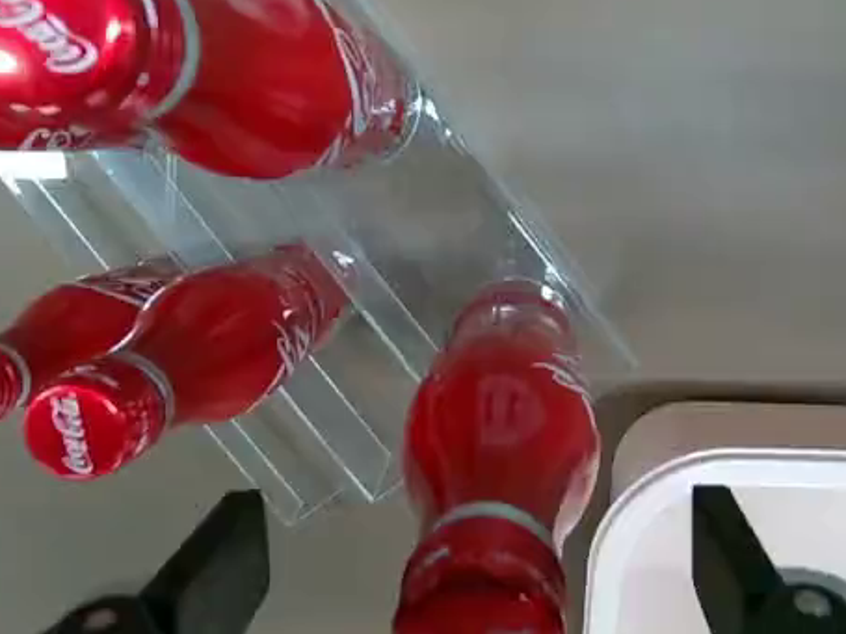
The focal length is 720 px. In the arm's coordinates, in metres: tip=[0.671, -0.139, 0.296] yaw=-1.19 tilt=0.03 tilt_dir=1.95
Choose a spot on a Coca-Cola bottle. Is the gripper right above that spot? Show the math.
Coca-Cola bottle: at (222, 337)
Spot straight below the gripper: (485, 491)
Gap right in the image: about -0.089 m
Gap up in the image: about 0.017 m
Image right, in the arm's axes = (cos(yaw), sin(yaw)) = (cos(-1.19), sin(-1.19)) = (0.372, -0.928)
Image up, in the arm's axes = (-sin(yaw), cos(yaw)) = (0.928, 0.372)
Move = gap right * image right + gap up * image up = -0.089 * (0.372, -0.928) + 0.017 * (0.928, 0.372) = (-0.017, 0.089) m
Goal = tip + move = (0.671, -0.139) + (-0.017, 0.089) = (0.654, -0.050) m
Distance to move = sqrt((-0.017)^2 + 0.089^2) = 0.091 m
Lined up (within 0.02 m)? 0.091 >= 0.02, so no
